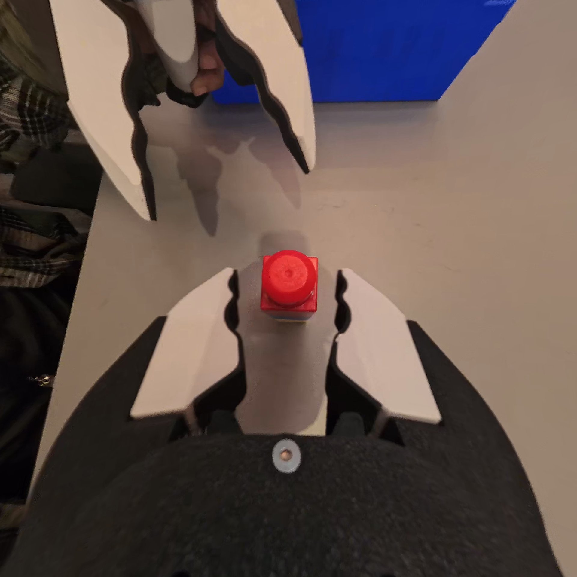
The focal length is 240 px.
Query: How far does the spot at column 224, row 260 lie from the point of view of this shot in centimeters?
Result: 25.7
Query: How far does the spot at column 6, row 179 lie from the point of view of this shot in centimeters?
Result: 38.0
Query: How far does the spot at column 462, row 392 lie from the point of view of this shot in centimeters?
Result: 6.6
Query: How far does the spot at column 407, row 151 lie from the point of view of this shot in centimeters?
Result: 27.5
